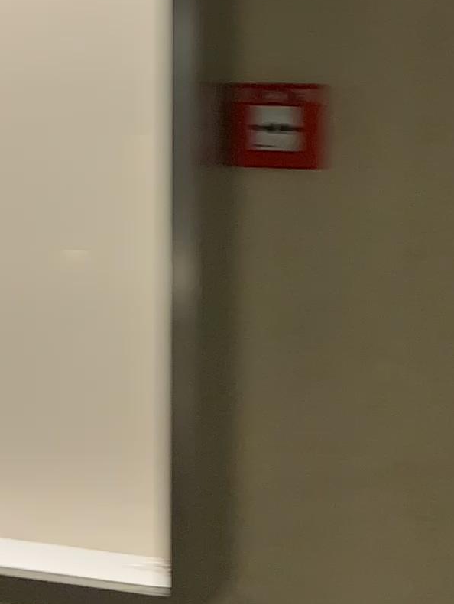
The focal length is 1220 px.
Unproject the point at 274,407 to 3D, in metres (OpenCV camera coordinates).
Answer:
(0.08, 0.17, 2.01)

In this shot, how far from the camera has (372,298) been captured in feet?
6.31

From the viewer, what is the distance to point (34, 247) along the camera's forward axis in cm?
209

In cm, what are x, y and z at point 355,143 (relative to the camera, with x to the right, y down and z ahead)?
(20, -25, 188)

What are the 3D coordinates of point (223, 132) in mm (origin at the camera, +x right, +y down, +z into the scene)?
(-6, -260, 1862)

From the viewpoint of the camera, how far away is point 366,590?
79.3 inches

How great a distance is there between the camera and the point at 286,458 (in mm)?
2022

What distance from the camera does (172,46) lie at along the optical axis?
192cm

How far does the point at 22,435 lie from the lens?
2.16 meters

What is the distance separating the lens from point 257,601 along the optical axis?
6.86 feet

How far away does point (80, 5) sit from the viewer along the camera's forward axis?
1978 millimetres

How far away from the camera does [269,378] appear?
2.01m
